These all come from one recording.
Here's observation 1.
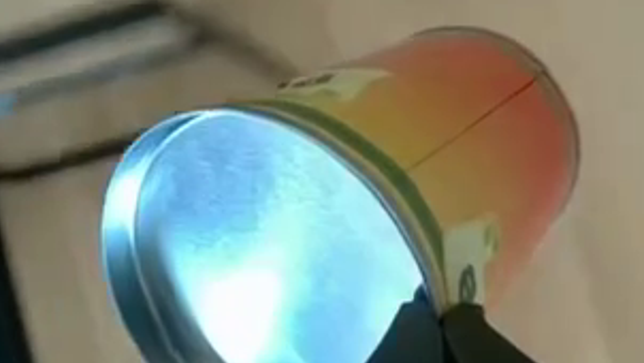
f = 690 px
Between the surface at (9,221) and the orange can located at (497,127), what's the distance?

39.3 centimetres

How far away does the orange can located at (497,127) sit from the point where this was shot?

13.7 centimetres

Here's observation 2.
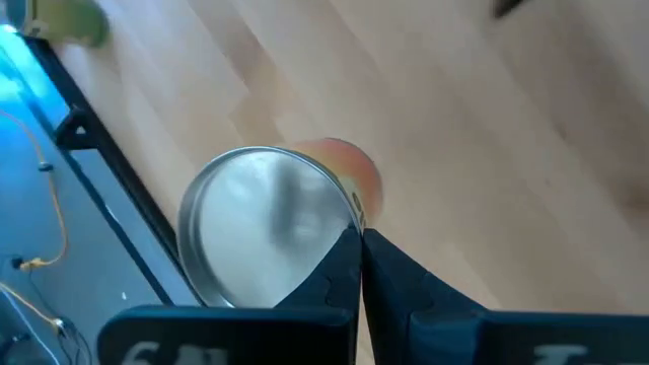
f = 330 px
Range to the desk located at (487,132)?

32.7 centimetres

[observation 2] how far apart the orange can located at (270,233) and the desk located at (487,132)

28.3 centimetres

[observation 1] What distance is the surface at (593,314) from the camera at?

34.8 centimetres

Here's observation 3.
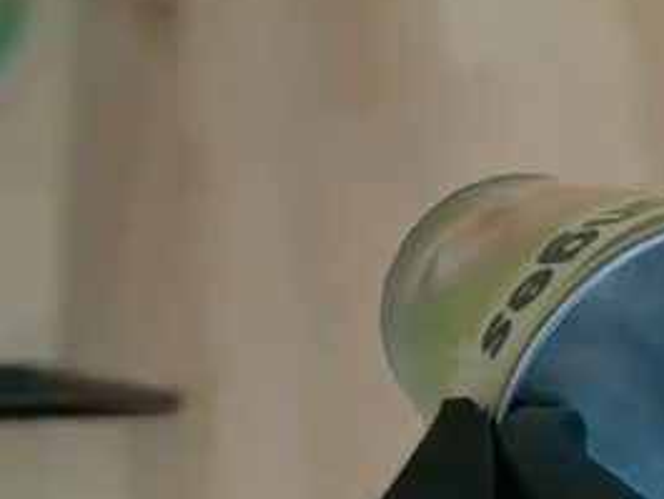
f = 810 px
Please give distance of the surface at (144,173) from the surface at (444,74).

17.1 centimetres

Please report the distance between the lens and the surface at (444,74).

44.5 centimetres

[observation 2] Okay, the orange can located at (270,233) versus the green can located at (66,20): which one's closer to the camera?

the orange can

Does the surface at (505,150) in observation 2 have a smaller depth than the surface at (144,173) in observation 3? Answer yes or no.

yes

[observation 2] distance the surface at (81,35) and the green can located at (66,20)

2.8 centimetres

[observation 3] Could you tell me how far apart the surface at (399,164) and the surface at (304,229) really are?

6.1 centimetres

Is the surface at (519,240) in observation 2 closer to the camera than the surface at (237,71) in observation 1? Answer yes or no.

yes

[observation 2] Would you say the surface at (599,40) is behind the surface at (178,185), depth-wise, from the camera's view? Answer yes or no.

no

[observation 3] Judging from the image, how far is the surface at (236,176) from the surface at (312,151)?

4.2 centimetres

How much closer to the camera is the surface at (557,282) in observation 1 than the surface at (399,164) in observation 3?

8.3 centimetres

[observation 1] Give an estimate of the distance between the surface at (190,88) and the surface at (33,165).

11.6 centimetres

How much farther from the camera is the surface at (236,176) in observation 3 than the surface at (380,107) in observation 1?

32.4 centimetres

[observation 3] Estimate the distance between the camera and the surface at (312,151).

44.2 centimetres

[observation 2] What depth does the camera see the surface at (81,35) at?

46.2 centimetres

